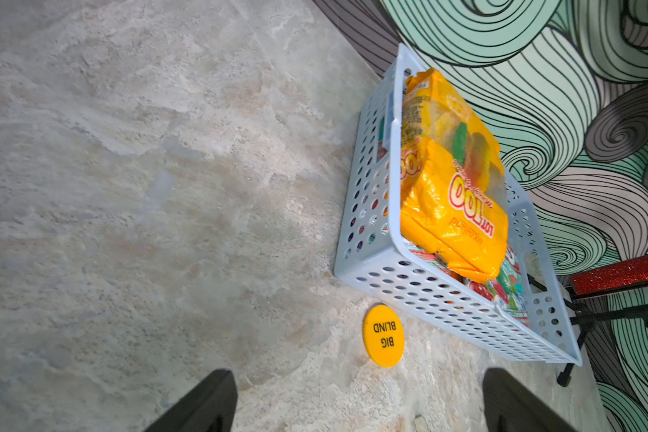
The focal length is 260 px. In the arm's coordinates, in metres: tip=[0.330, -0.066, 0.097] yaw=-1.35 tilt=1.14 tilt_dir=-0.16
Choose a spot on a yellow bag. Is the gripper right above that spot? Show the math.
Yellow bag: at (453, 189)
Going straight down, the gripper lands at: (261, 388)
Offset right in the image ≈ 0.096 m
Offset up in the image ≈ 0.133 m
Image right, in the arm's axes = (cos(yaw), sin(yaw)) = (cos(-1.35), sin(-1.35)) = (0.219, -0.976)
Image up, in the arm's axes = (-sin(yaw), cos(yaw)) = (0.976, 0.219)
Move = offset right * image right + offset up * image up = 0.096 * (0.219, -0.976) + 0.133 * (0.976, 0.219) = (0.151, -0.065) m
Goal = tip + move = (0.330, -0.066) + (0.151, -0.065) = (0.481, -0.131) m
Length of the move = sqrt(0.151^2 + (-0.065)^2) = 0.164 m
Lined up (within 0.02 m)? 0.164 >= 0.02, so no
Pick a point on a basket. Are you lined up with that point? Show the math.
Basket: at (376, 265)
Going straight down, the gripper lands at: (261, 388)
Offset right in the image ≈ 0.049 m
Offset up in the image ≈ 0.072 m
Image right, in the arm's axes = (cos(yaw), sin(yaw)) = (cos(-1.35), sin(-1.35)) = (0.219, -0.976)
Image up, in the arm's axes = (-sin(yaw), cos(yaw)) = (0.976, 0.219)
Move = offset right * image right + offset up * image up = 0.049 * (0.219, -0.976) + 0.072 * (0.976, 0.219) = (0.081, -0.032) m
Goal = tip + move = (0.330, -0.066) + (0.081, -0.032) = (0.411, -0.098) m
Length of the move = sqrt(0.081^2 + (-0.032)^2) = 0.087 m
Lined up (within 0.02 m)? 0.087 >= 0.02, so no
